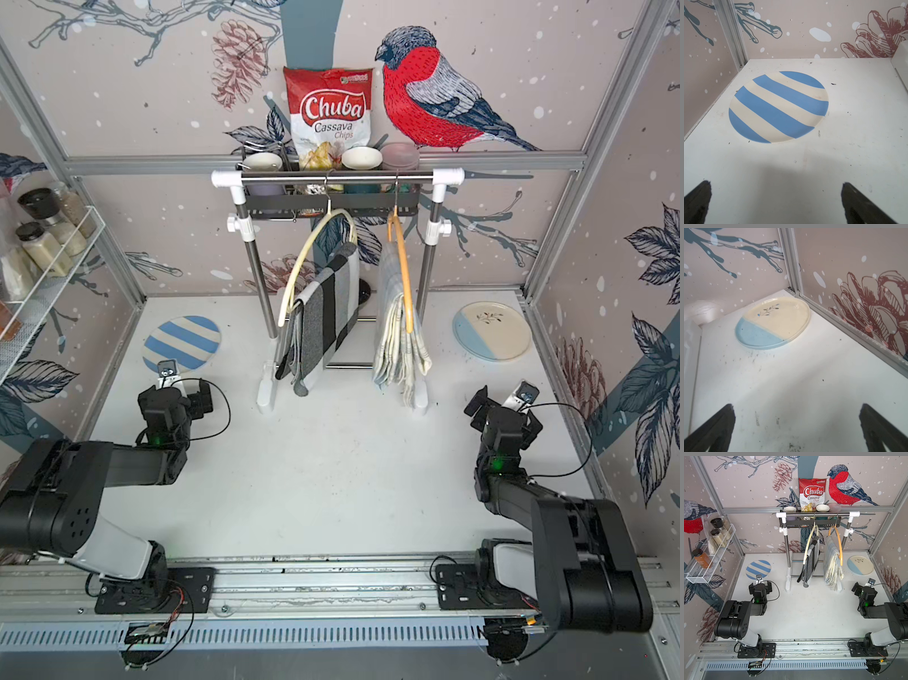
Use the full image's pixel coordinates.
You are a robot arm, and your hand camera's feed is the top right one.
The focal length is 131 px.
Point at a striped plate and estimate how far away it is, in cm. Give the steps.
Pixel: (778, 106)
Edge pixels: (729, 115), (828, 99)
Size in the image = sqrt((828 - 729)^2 + (115 - 99)^2) = 100 px
Physical size: about 19.7 cm
Depth = focal length * physical size / size in the image = 131 * 19.7 / 100 = 25.8 cm
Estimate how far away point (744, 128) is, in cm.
23.7
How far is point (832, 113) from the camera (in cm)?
23.9
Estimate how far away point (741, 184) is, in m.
0.180
